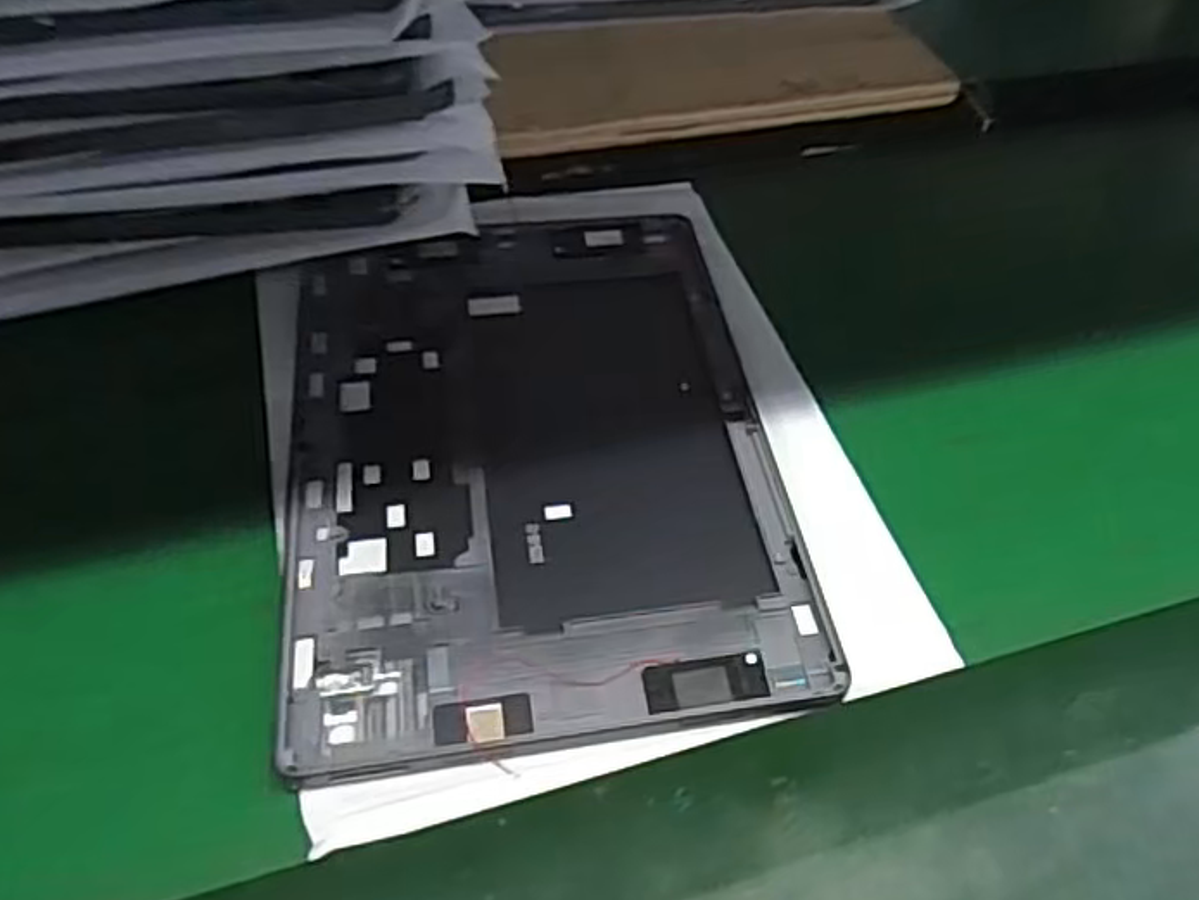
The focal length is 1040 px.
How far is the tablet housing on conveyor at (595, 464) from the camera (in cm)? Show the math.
Endpoints: (281, 669), (848, 669)
Physical span ≈ 20.8 cm
Span in the image = 848 - 281 = 567 px
Depth = focal length · physical span / span in the image = 1040 · 20.8 / 567 = 38.2 cm
